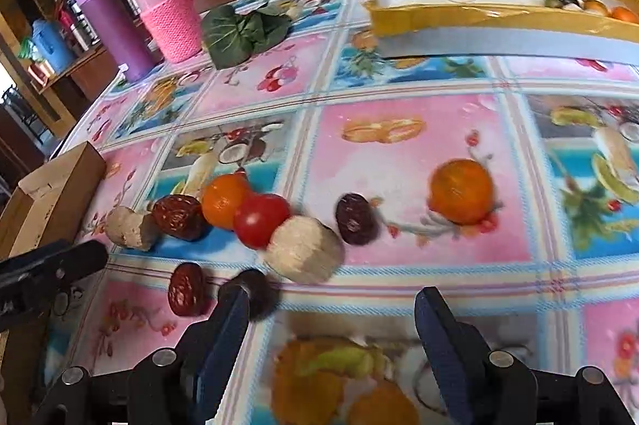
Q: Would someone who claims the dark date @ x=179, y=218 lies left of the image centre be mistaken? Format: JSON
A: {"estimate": "no"}
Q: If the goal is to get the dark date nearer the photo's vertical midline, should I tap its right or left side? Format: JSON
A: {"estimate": "left"}
